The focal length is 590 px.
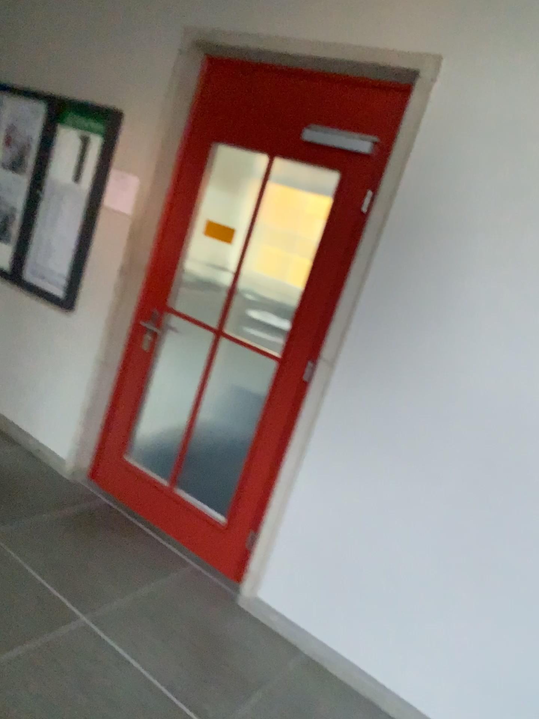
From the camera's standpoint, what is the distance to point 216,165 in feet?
9.59

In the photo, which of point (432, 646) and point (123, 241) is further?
point (123, 241)

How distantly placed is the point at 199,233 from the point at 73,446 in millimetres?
1424

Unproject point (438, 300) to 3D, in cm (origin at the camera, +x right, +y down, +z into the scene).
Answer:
(66, -20, 228)

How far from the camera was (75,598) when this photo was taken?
7.77 ft

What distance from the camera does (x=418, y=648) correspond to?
2301mm

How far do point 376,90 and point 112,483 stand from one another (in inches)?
94.2

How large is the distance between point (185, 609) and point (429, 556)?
3.48 feet

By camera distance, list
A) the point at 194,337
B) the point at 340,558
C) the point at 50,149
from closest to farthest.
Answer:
1. the point at 340,558
2. the point at 194,337
3. the point at 50,149

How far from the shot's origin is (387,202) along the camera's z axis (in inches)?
93.4

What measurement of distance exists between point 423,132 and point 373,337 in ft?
2.72

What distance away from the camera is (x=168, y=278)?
3.14 meters

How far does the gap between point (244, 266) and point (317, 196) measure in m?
0.47

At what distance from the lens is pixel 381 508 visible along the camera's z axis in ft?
7.84

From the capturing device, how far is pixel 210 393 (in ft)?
9.65

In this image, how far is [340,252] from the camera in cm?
258

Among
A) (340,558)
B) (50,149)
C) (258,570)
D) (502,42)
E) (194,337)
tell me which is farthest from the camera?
(50,149)

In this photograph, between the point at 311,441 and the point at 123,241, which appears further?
the point at 123,241

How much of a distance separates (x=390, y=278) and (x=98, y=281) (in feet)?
5.55

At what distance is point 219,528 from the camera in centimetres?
290

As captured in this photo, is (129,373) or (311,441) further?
(129,373)

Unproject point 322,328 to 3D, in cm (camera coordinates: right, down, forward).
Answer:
(24, -10, 260)

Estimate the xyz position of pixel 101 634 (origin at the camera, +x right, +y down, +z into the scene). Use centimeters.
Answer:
(-63, 107, 222)
